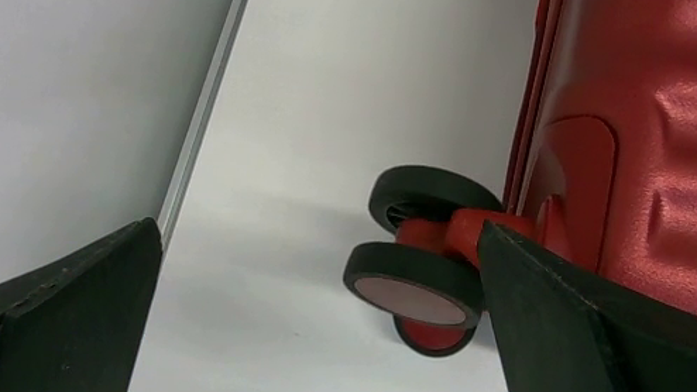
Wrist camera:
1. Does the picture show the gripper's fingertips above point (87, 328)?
yes
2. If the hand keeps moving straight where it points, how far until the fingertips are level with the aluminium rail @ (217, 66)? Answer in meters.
about 0.318 m
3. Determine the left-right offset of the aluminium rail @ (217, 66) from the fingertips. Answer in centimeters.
10.6 cm to the left
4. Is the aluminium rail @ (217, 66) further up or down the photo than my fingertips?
up
